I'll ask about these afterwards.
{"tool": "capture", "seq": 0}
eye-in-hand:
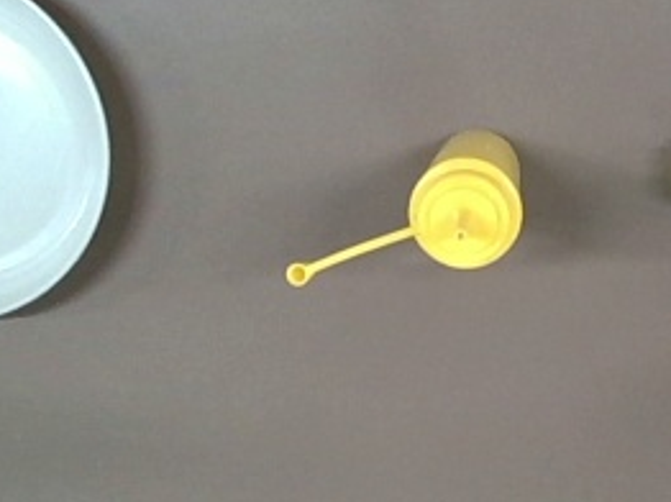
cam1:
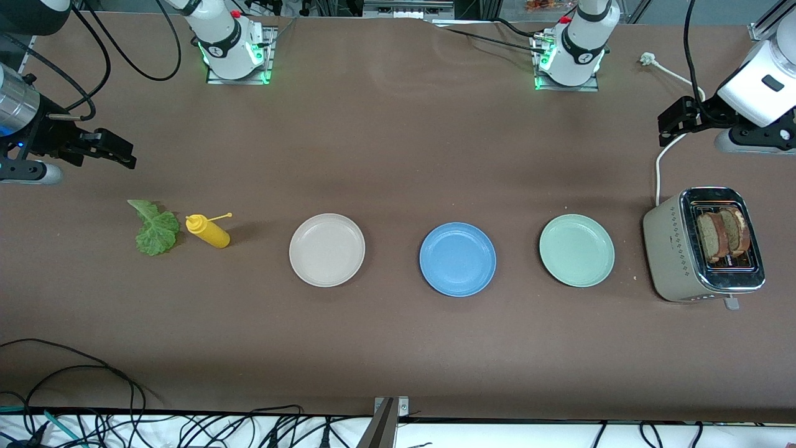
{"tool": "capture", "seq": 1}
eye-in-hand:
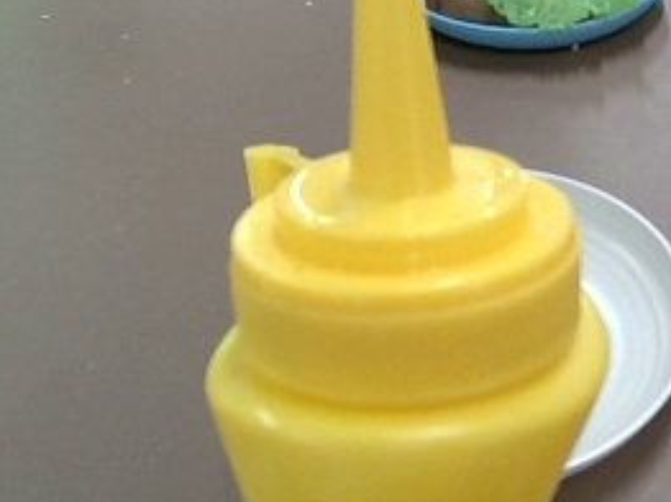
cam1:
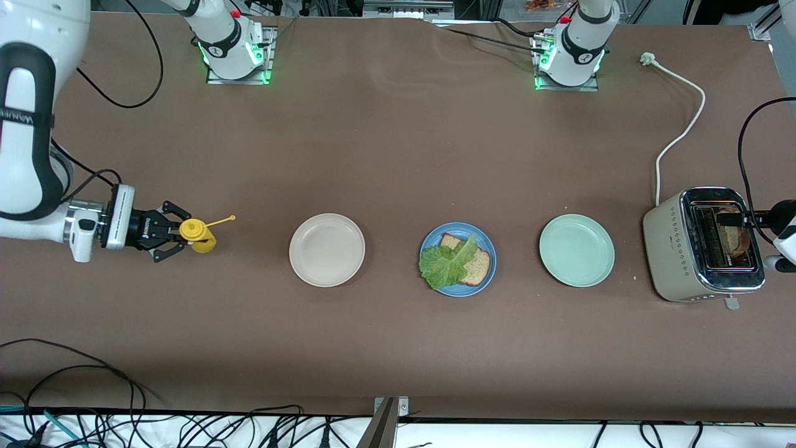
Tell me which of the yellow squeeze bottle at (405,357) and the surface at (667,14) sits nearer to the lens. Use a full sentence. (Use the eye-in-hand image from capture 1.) When the yellow squeeze bottle at (405,357) and the surface at (667,14) are compared by distance to the camera, the closer is the yellow squeeze bottle at (405,357).
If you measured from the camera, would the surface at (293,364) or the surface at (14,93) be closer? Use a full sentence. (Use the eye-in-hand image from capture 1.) Of the surface at (293,364) and the surface at (14,93), the shallower in depth is the surface at (293,364).
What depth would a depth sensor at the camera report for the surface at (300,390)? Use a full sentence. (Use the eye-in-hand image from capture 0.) In camera coordinates, the surface at (300,390) has a depth of 23.5 inches.
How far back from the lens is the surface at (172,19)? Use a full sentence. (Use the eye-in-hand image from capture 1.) Measured from the camera, the surface at (172,19) is 28.9 inches away.
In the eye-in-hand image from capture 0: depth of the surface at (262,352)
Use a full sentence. From the lens, the surface at (262,352) is about 23.5 inches away.
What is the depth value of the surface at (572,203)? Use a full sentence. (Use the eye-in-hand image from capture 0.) The camera sees the surface at (572,203) at a depth of 21.4 inches.
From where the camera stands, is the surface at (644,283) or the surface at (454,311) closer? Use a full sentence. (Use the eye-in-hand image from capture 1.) Comparing how far the surface at (644,283) and the surface at (454,311) are from the camera, the nearer is the surface at (454,311).
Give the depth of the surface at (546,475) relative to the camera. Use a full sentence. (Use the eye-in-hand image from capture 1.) The surface at (546,475) lies at roughly 4.0 inches from the camera.
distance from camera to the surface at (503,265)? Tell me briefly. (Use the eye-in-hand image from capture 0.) The surface at (503,265) sits 22.0 inches from the camera.
